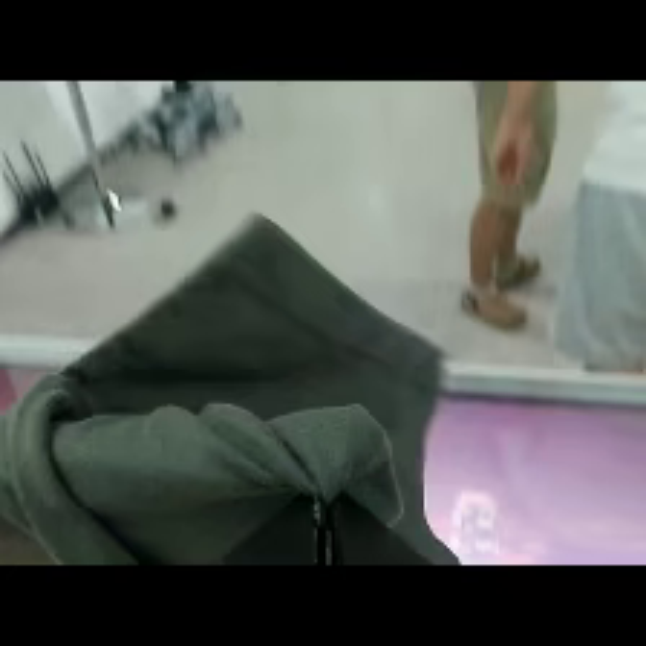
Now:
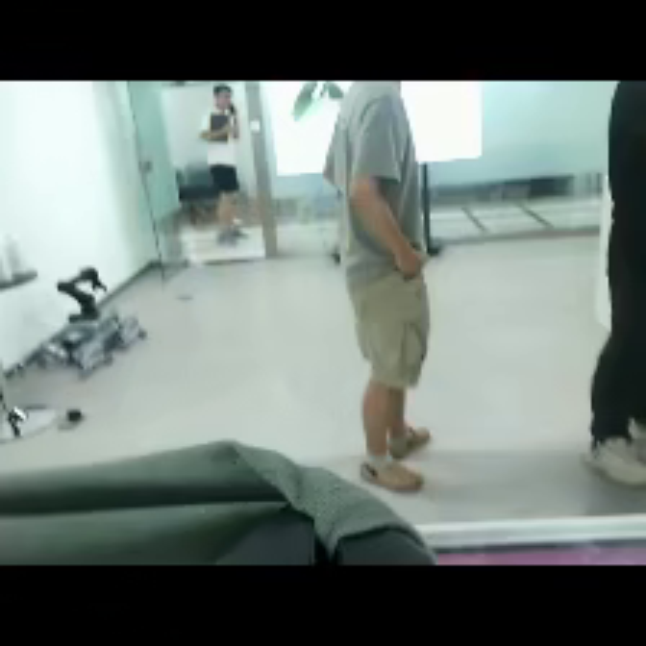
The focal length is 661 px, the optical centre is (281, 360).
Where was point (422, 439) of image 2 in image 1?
[530, 271]
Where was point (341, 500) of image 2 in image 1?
on the gripper
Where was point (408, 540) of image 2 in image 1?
on the gripper
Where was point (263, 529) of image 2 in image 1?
on the gripper
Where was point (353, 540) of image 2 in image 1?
on the gripper
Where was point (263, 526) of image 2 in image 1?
on the gripper
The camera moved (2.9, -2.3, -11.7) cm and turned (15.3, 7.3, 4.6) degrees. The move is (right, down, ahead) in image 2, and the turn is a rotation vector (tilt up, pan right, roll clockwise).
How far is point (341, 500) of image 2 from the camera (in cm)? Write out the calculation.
In image 1: it moves with the camera, so can't triangulate
Depth by eye ≈ 15.0 cm
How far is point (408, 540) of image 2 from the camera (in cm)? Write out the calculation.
In image 1: it moves with the camera, so can't triangulate
Depth by eye ≈ 12.5 cm
